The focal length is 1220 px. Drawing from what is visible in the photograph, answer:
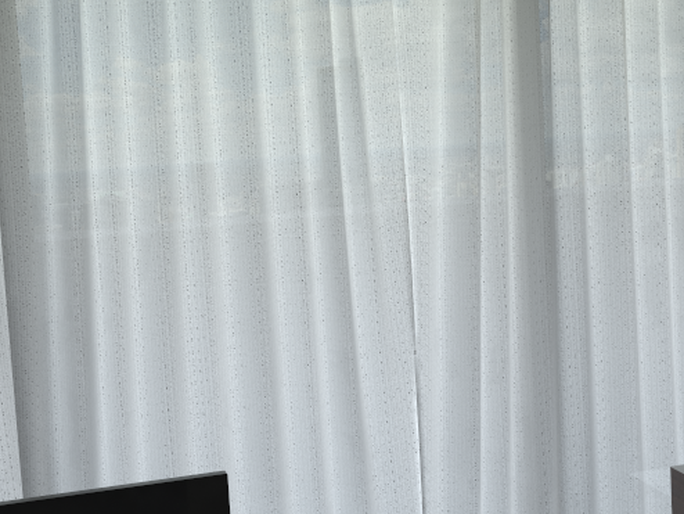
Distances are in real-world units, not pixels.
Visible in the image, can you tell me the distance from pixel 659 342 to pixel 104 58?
184 cm

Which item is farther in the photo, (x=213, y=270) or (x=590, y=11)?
(x=590, y=11)

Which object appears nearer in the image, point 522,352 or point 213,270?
point 213,270

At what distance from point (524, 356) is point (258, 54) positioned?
46.3 inches

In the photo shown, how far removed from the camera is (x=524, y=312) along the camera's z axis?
3599mm

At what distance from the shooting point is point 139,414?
131 inches

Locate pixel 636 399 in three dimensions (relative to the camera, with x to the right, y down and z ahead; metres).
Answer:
(0.87, 0.42, 3.67)

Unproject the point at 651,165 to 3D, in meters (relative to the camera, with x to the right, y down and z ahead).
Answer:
(0.91, -0.27, 3.64)

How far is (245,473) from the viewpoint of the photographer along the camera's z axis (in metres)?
3.42

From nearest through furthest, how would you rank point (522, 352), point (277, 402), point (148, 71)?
1. point (148, 71)
2. point (277, 402)
3. point (522, 352)

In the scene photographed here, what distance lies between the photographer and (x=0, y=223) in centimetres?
312

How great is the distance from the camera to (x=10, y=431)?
3.21 meters

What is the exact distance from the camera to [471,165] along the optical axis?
3411 mm

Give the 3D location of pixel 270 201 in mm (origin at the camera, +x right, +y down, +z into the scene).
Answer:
(-196, -153, 3352)

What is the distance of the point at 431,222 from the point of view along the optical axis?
346cm

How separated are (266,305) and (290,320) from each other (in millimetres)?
121

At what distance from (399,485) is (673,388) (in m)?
0.90

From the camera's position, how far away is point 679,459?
3.81 m

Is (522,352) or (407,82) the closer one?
(407,82)

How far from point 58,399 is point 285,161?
88 cm

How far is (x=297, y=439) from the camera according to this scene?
11.3 feet

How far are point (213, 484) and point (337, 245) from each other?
143 cm

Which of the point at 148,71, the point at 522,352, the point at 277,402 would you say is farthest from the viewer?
the point at 522,352
